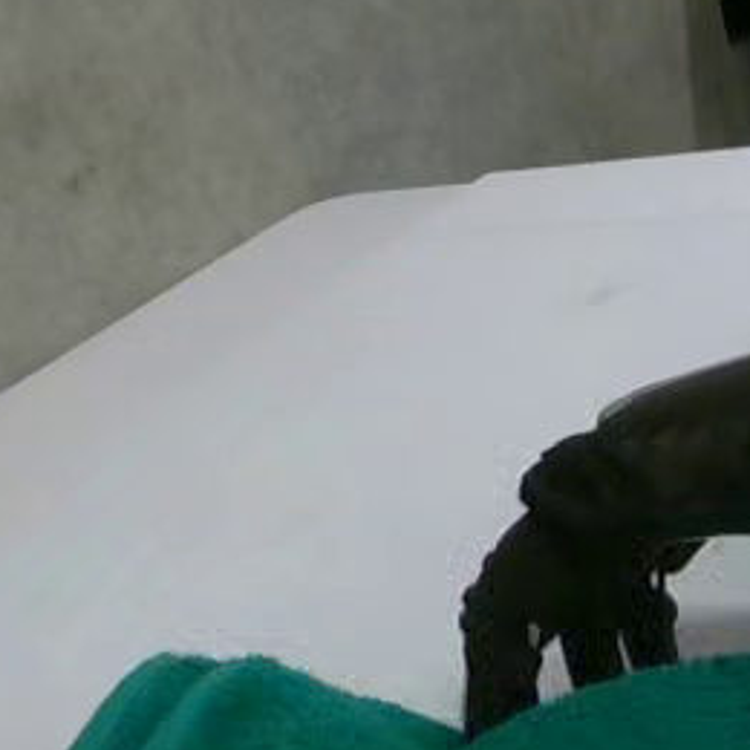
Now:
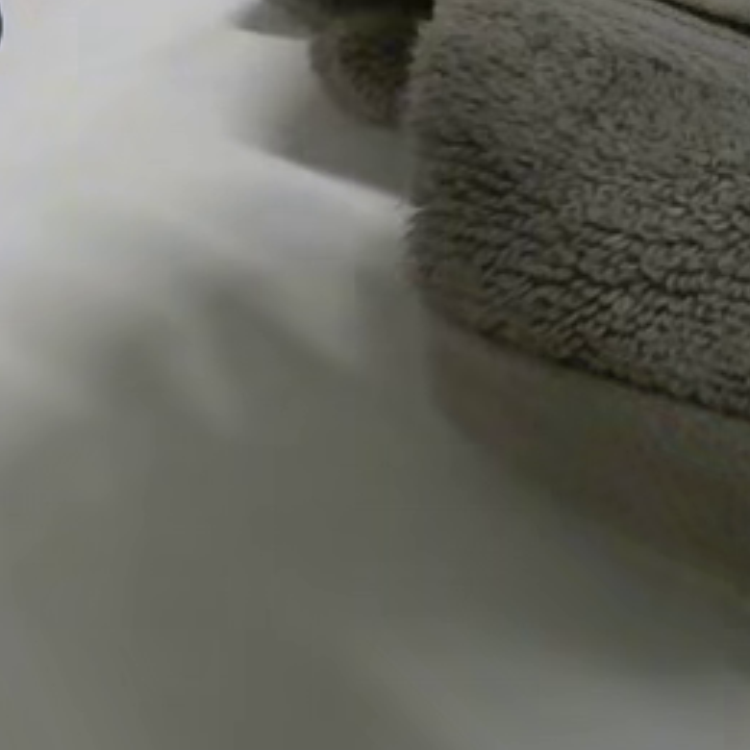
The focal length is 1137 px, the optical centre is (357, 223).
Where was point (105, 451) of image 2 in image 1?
out of view
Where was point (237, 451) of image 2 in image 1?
out of view
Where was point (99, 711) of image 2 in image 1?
out of view
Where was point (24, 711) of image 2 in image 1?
out of view
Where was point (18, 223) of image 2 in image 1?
out of view
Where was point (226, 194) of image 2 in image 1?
out of view
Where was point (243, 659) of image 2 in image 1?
out of view
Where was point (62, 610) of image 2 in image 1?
out of view
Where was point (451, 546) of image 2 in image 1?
out of view
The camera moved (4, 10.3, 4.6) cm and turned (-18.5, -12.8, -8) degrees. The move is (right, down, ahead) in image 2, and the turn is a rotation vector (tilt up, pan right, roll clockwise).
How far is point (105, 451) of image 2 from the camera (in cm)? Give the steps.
In image 1: out of view, so can't triangulate
Depth by eye ≈ 19.5 cm
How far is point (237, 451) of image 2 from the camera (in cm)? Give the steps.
In image 1: out of view, so can't triangulate
Depth by eye ≈ 19.0 cm
